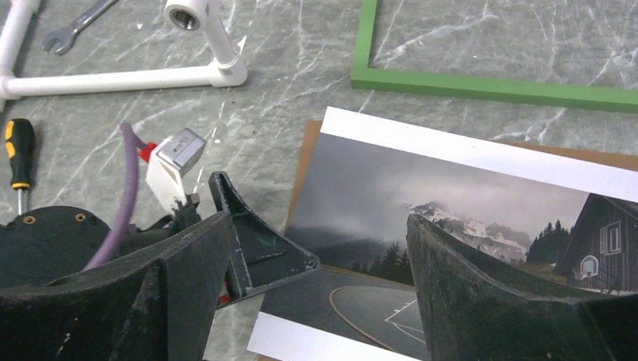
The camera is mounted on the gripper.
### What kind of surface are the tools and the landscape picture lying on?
They are on a grey, marble-patterned surface with pale veins.

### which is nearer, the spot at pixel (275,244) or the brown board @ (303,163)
Between the spot at pixel (275,244) and the brown board @ (303,163), the one more in the foreground is the spot at pixel (275,244).

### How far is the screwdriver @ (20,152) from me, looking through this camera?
Relative to the camera, the screwdriver @ (20,152) sits at a depth of 18.3 inches.

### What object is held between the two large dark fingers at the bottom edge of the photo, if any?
Nothing

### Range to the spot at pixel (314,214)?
The spot at pixel (314,214) appears at a camera distance of 16.2 inches.

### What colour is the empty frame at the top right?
Green

